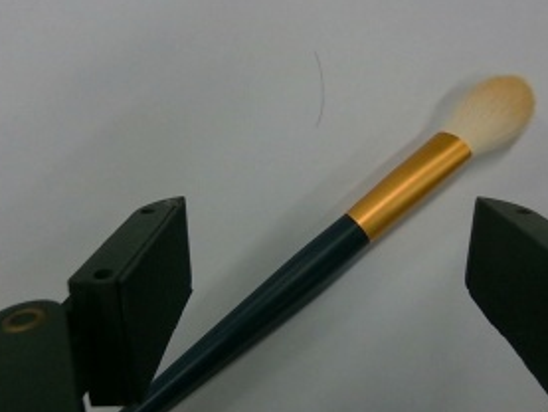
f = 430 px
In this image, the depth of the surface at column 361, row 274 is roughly 14.4 centimeters.
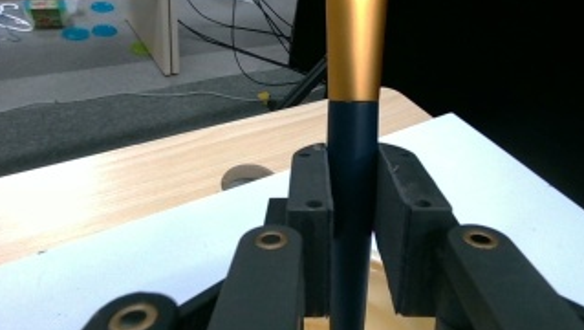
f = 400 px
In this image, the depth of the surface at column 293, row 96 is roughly 133.3 centimeters.
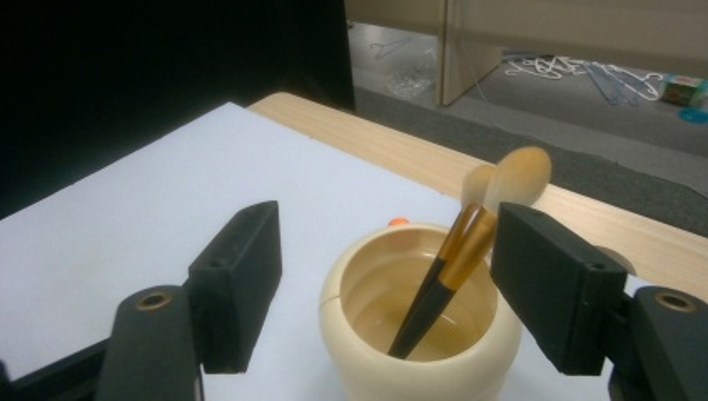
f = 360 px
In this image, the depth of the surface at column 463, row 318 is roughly 23.5 centimeters.
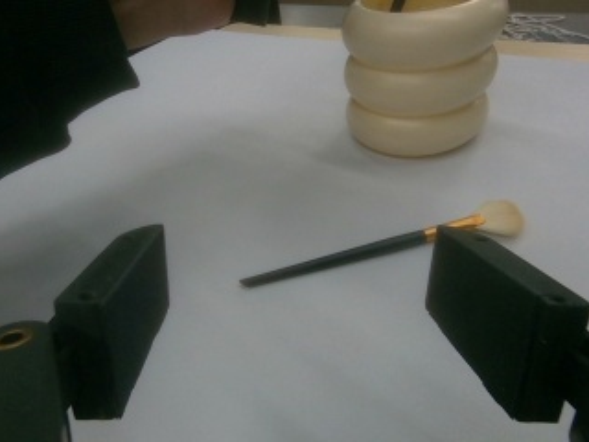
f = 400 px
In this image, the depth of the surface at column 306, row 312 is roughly 21.5 centimeters.
